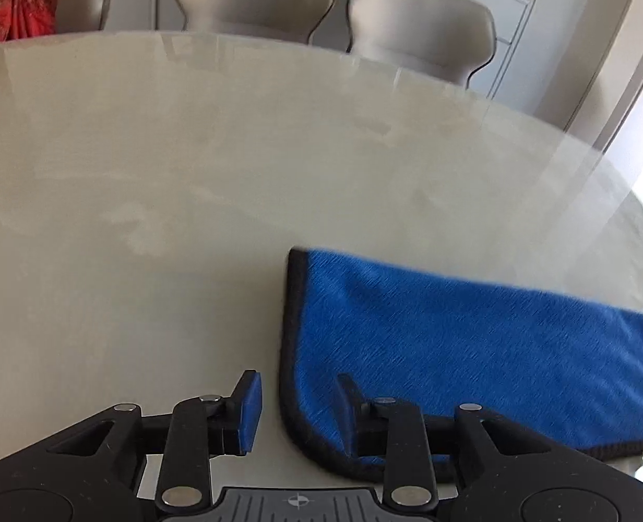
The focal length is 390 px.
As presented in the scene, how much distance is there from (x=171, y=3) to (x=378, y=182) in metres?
1.25

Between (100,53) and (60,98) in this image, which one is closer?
(60,98)

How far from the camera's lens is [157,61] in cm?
45.7

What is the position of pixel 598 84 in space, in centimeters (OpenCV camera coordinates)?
(108.5, -70.7, 112.3)

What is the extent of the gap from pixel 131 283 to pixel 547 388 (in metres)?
0.29

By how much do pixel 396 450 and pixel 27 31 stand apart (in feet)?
4.01

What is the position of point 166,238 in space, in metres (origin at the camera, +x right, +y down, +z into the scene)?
(-0.108, -0.017, 0.258)

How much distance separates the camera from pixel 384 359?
8.47 inches

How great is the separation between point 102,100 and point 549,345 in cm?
50.0

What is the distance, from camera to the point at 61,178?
10.89 inches

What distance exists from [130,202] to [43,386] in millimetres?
155

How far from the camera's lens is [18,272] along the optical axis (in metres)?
0.21

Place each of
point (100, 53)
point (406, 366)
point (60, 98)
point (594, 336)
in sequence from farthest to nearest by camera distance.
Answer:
point (100, 53), point (60, 98), point (594, 336), point (406, 366)

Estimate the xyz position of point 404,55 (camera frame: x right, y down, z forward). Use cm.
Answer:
(26.0, -63.1, 105.9)

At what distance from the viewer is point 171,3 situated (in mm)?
1084

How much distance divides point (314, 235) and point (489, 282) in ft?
0.45

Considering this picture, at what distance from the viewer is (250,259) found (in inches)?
10.29

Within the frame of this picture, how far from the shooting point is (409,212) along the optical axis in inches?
13.14

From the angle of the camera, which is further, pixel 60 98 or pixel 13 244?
pixel 60 98

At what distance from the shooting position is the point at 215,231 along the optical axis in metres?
0.27

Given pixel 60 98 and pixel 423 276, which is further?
pixel 60 98

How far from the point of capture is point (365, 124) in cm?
42.4

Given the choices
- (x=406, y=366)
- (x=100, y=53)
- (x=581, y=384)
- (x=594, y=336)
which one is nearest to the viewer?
(x=406, y=366)
